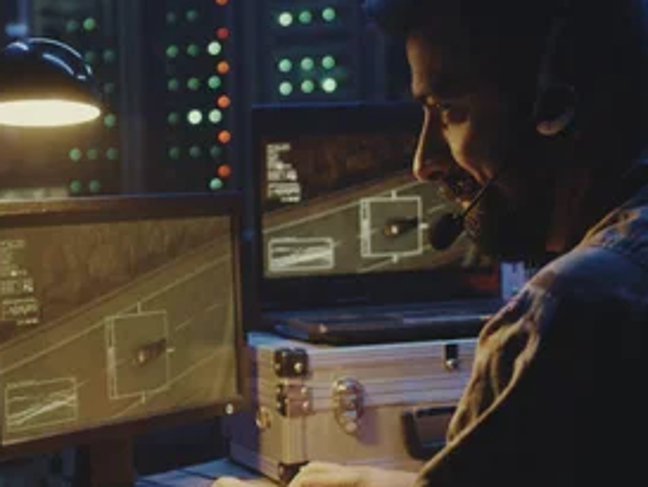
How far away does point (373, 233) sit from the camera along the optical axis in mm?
2683

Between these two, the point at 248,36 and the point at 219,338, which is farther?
the point at 248,36

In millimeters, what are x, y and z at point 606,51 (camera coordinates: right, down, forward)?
(261, -178, 1334)

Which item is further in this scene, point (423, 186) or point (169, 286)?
point (423, 186)

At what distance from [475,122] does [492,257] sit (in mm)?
144

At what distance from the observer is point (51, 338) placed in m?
2.01

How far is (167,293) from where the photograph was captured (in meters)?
2.18

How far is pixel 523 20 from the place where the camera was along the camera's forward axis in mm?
1335

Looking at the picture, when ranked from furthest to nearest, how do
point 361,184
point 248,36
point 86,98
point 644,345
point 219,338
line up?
point 248,36
point 361,184
point 219,338
point 86,98
point 644,345

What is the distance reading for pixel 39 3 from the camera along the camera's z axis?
5345 mm

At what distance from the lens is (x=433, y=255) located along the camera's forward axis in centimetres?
272

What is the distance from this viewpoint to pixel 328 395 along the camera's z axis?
2329mm

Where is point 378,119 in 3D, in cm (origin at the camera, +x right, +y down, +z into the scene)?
(10, -23, 268)

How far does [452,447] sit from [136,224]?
40.0 inches

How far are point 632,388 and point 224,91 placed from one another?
3.97 metres

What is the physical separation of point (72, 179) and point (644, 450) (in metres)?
4.28

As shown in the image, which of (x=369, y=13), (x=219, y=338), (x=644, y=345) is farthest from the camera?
(x=219, y=338)

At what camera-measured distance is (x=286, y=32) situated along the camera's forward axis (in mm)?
4857

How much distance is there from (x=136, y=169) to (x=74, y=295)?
3.22 meters

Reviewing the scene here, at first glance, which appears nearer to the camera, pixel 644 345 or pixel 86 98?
pixel 644 345

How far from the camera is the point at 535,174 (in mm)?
1363

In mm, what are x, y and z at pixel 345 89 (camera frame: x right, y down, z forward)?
(70, -510, 4754)

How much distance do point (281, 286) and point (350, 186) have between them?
0.23 metres
